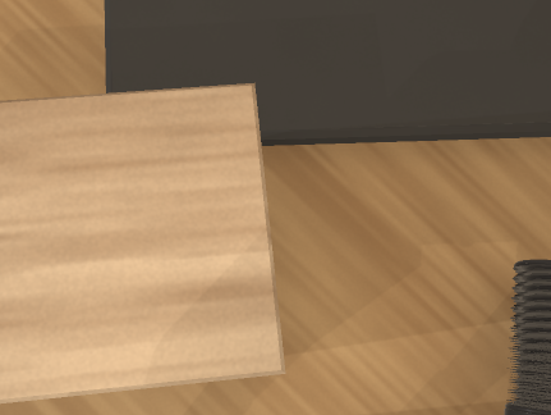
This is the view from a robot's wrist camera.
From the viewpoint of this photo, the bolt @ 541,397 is 14 cm away.
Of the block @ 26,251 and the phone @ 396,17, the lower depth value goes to the block.
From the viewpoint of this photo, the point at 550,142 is 17 cm away.
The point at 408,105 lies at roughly 16 cm from the camera.
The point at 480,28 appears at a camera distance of 17 cm.
